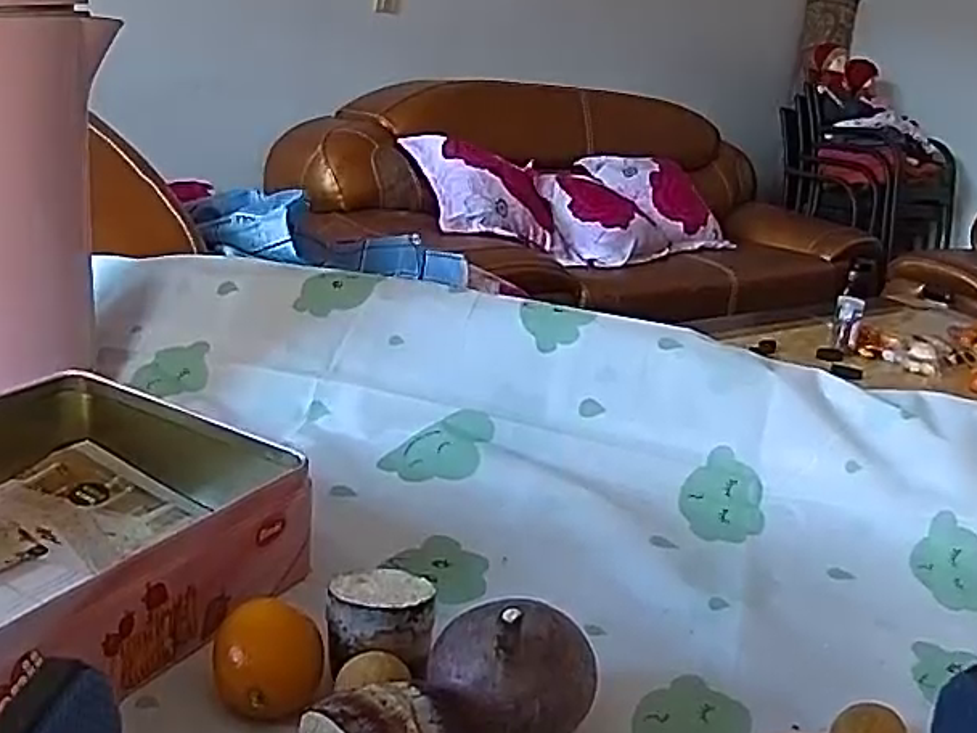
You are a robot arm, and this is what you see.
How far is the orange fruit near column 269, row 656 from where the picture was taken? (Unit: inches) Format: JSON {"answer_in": 11.3}
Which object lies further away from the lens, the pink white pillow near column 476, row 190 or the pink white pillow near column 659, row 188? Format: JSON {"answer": "pink white pillow near column 659, row 188"}
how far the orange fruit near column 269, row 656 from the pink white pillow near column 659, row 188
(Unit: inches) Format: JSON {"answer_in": 120.6}
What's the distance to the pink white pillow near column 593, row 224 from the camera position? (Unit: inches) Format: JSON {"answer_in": 111.5}
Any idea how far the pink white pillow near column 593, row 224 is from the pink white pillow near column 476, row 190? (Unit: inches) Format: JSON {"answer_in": 16.0}
